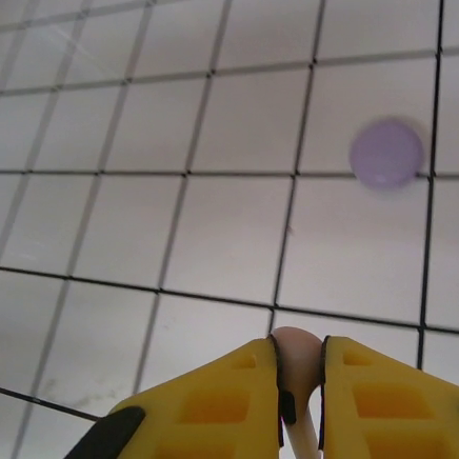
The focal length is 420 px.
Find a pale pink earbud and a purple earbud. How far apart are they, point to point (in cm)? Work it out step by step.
Pale pink earbud: pixel (298, 354), depth ~ 9.4 cm
Purple earbud: pixel (386, 153), depth ~ 28.0 cm
Offset across the image ~ 9.5 cm
Depth offset = 28.0 - 9.4 = 18.6 cm
Total distance = sqrt(offset across the image**2 + depth offset**2) = sqrt(9.5**2 + 18.6**2) = 20.9 cm
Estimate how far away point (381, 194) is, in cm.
29.1
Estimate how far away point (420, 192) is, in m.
0.282
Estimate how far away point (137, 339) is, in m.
0.321
